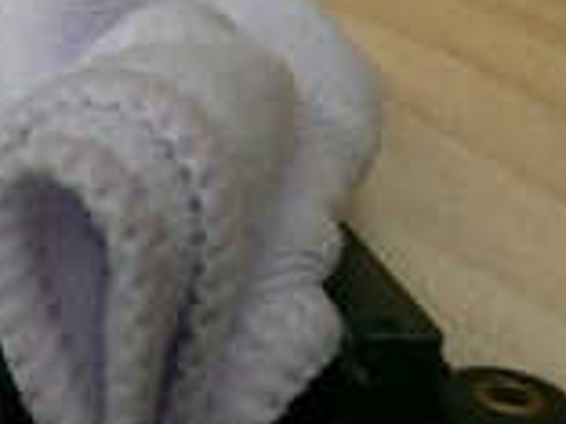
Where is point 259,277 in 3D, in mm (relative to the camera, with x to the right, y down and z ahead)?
(-3, 6, 77)

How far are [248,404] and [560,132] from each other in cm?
8.7

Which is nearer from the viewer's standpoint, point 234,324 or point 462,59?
point 234,324

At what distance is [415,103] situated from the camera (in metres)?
0.145

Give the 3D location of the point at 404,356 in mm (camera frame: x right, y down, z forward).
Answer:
(10, 13, 74)

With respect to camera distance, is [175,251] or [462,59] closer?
[175,251]

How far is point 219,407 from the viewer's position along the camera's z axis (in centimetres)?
7.4

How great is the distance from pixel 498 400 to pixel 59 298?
4.0 cm

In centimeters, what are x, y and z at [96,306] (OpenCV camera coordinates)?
(-1.8, 0.9, 7.3)

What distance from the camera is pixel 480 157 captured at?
140mm

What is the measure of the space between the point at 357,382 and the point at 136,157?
0.029 metres

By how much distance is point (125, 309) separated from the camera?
0.066 m

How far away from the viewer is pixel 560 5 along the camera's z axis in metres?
0.152

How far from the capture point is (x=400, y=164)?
0.139m

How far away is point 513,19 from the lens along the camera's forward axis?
15.1 centimetres

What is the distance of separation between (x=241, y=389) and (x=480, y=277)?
6.6 centimetres

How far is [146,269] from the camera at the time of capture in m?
0.065

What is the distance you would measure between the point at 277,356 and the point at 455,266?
0.063m

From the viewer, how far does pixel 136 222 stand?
6.3 cm
